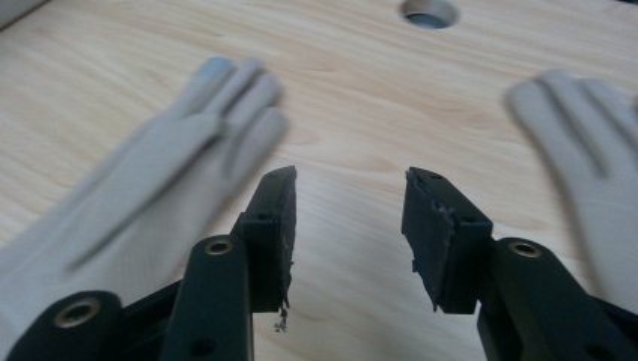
**Question:** Let me know the depth of the spot at pixel column 379, row 199. Measure in millimeters. Format: JSON
**Answer:** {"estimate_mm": 183}

**Question:** Answer this for the image: the spot at pixel column 549, row 86 closer to the camera than the spot at pixel column 491, row 300? Format: JSON
**Answer:** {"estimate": false}

**Question:** I need to know if the spot at pixel column 145, row 260 is closer than 270 millimeters to the camera. Format: JSON
**Answer:** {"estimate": true}

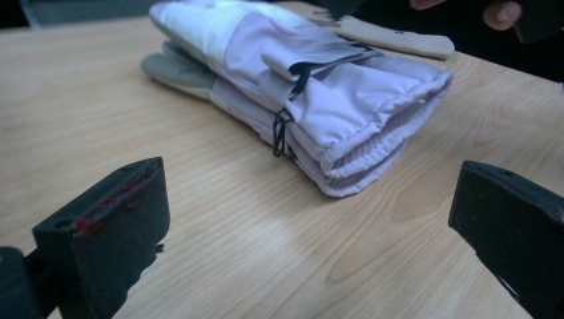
**Question:** Let me know the depth of the spot at pixel column 290, row 217. Measure in millimeters. Format: JSON
**Answer:** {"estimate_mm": 166}

**Question:** Answer this for the image: the spot at pixel column 414, row 181 closer to the camera than the spot at pixel column 507, row 247? Format: JSON
**Answer:** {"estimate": false}

**Question:** I need to know if the spot at pixel column 128, row 275 is closer than 30 millimeters to the camera. Format: JSON
**Answer:** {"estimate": false}

